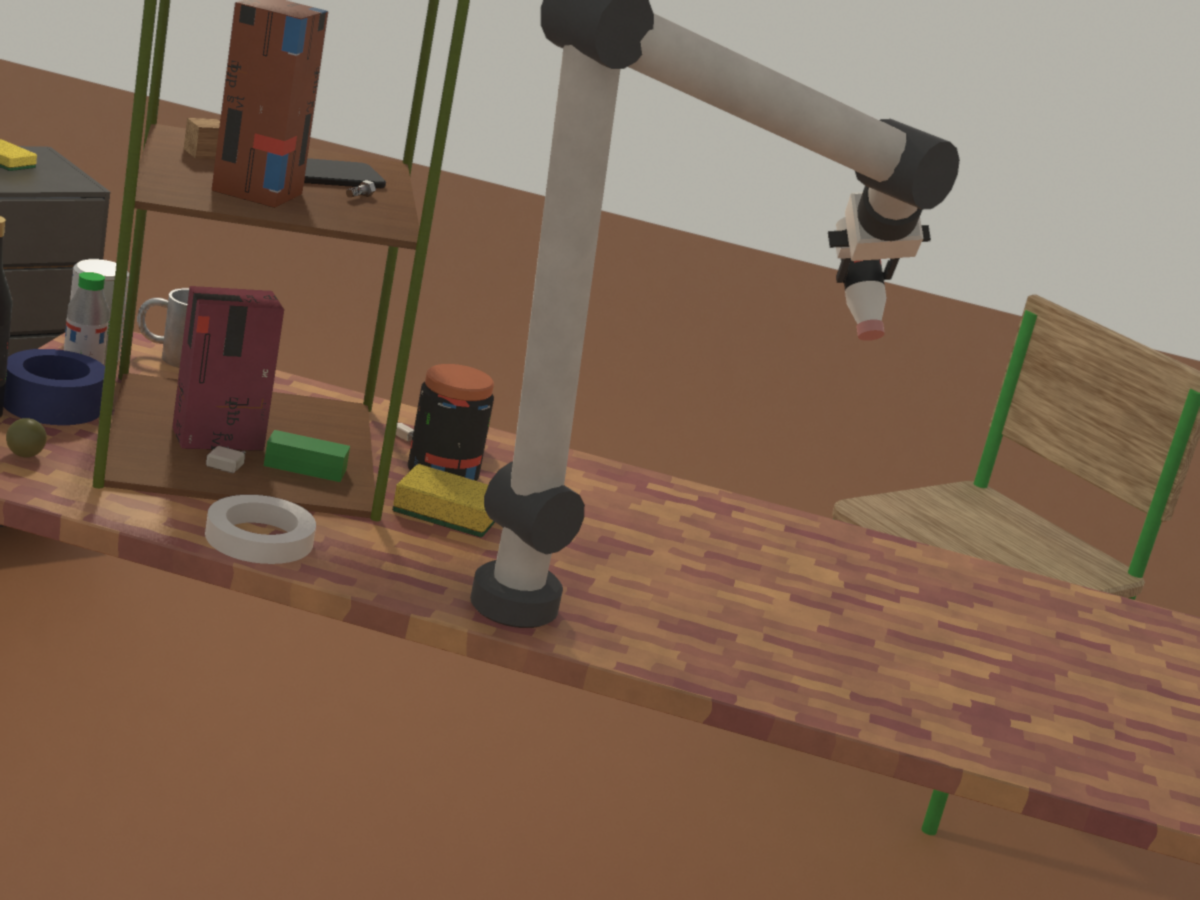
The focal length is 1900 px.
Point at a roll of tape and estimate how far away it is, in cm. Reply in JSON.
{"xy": [54, 386], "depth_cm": 215.2}
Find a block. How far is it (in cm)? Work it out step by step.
Position in the image: (306, 455)
Opposite edges: (266, 447), (346, 464)
Size in the image = sqrt((346 - 266)^2 + (464 - 447)^2) = 82 px
Actual size ≈ 9.3 cm
Distance = focal length * actual size / size in the image = 1900 * 9.3 / 82 = 215.5 cm
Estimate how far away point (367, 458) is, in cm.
224.0
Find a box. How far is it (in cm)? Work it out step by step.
Position in the image: (227, 368)
Opposite edges: (218, 445), (237, 289)
Size in the image = sqrt((237 - 218)^2 + (445 - 289)^2) = 157 px
Actual size ≈ 18.2 cm
Distance = focal length * actual size / size in the image = 1900 * 18.2 / 157 = 220.3 cm
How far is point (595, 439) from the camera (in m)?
4.766
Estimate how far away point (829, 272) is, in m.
6.648
